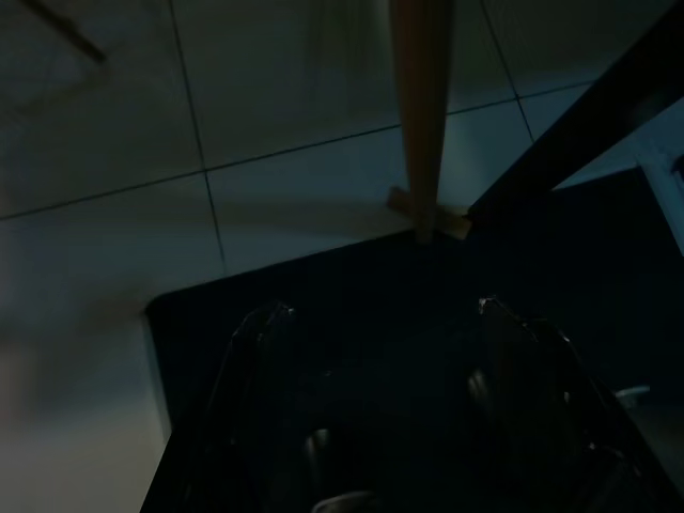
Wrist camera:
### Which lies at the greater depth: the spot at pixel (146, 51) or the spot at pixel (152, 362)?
the spot at pixel (146, 51)

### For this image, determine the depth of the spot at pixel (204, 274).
approx. 28.0 inches

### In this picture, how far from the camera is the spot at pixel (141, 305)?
approx. 27.2 inches

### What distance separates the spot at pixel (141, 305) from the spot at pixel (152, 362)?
approx. 3.7 inches

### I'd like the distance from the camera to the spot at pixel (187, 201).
approx. 29.2 inches

